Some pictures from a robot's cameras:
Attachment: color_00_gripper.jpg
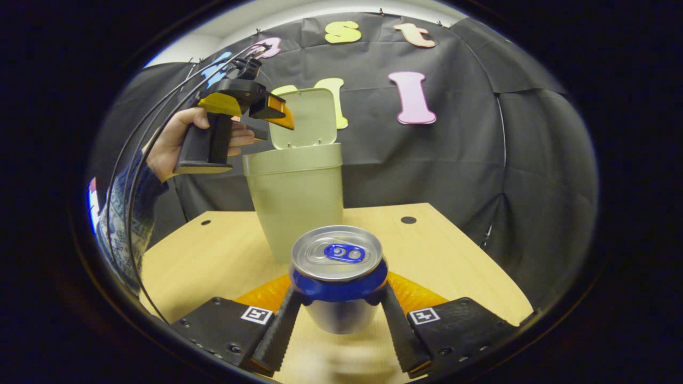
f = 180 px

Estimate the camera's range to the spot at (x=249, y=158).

Around 11.1 inches.

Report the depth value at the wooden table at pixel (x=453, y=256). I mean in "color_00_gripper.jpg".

Estimated at 13.3 inches.

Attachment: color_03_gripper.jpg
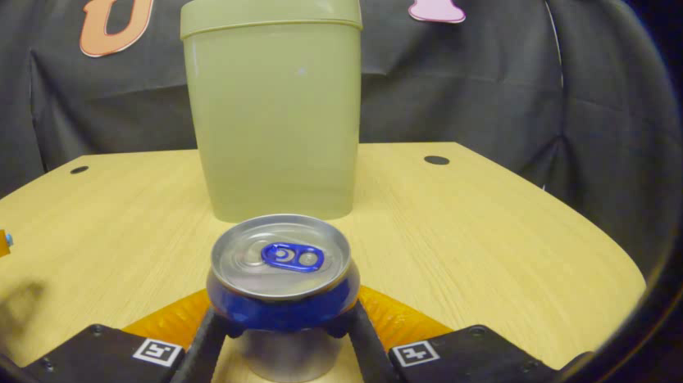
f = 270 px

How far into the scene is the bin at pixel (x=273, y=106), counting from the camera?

Maybe 9.7 inches.

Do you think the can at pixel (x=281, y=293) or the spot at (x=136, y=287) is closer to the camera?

It looks like the can at pixel (x=281, y=293) is nearer.

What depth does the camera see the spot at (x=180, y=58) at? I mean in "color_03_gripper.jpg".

20.4 inches or so.

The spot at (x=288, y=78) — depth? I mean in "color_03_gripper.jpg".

Its depth is about 9.2 inches.

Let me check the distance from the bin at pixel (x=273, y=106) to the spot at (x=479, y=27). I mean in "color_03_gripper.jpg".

Somewhere around 28.0 inches.

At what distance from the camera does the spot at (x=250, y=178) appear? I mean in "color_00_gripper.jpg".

That's 11.8 inches.

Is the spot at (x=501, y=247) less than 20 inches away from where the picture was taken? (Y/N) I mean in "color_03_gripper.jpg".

Y

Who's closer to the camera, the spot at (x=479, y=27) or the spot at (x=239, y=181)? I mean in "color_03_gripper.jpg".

The spot at (x=239, y=181) is the nearer one.

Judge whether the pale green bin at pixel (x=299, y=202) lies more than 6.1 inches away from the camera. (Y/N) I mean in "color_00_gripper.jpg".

Y

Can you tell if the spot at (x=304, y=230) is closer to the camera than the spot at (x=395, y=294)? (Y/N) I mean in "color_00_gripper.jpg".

N

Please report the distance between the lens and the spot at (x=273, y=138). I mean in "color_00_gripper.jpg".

It's roughly 17.7 inches from the lens.

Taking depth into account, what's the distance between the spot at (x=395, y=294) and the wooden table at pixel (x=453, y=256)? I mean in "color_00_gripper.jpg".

Just about 14.3 inches.

